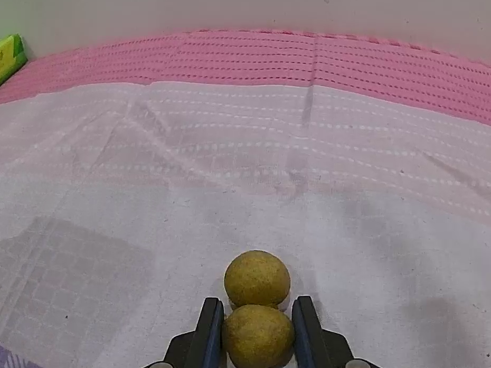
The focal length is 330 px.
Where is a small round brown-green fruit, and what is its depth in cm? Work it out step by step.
Location: (256, 275)
Edges: (224, 279), (290, 278)
Size in the image = √((290 - 224)² + (279 - 278)²) = 66 px
Actual size ≈ 2.5 cm
Distance = focal length · actual size / size in the image = 330 · 2.5 / 66 = 12.5 cm
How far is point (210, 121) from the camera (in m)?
0.216
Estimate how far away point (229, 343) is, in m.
0.105
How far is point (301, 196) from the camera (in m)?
0.168
